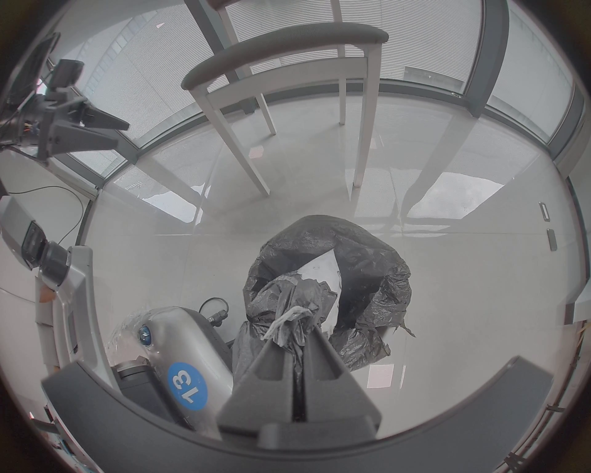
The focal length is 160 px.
Prompt: distance pixel (173,198) and pixel (358,257)
a. 36 centimeters
b. 95 centimeters
c. 59 centimeters
Response: b.

Prompt: Along the viewing direction, how far away is pixel (198,116)?
a. 90 centimeters
b. 50 centimeters
Response: a.

Prompt: So which is further, pixel (211,273) or pixel (320,117)?
a. pixel (211,273)
b. pixel (320,117)
Response: b.

Prompt: How much farther from the viewer is pixel (182,203) than pixel (358,257)?
a. 174 centimeters
b. 92 centimeters
c. 48 centimeters
Response: c.

